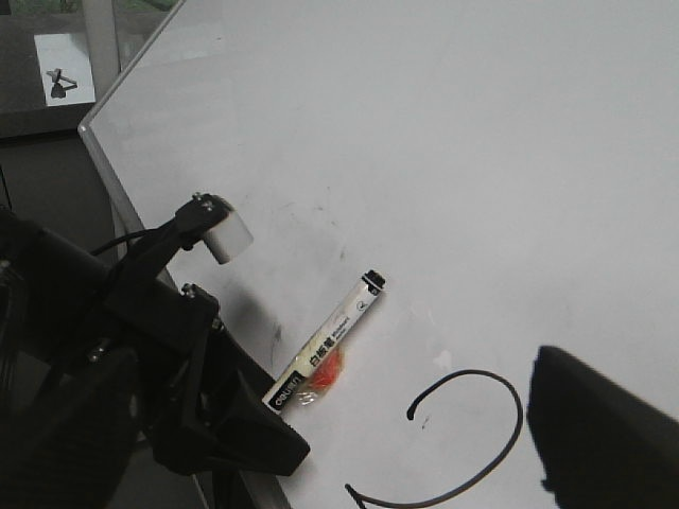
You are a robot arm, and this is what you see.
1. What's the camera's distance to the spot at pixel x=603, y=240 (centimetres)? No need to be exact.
About 28 centimetres.
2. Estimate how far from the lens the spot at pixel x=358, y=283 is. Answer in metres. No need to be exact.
Maybe 0.34 metres.
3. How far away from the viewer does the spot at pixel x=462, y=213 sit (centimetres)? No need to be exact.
33 centimetres, roughly.
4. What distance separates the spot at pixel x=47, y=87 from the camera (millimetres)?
Estimated at 842 millimetres.
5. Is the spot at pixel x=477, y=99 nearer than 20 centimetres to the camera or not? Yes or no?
No.
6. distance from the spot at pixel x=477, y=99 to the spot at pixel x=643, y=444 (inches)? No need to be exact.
The distance is about 13 inches.
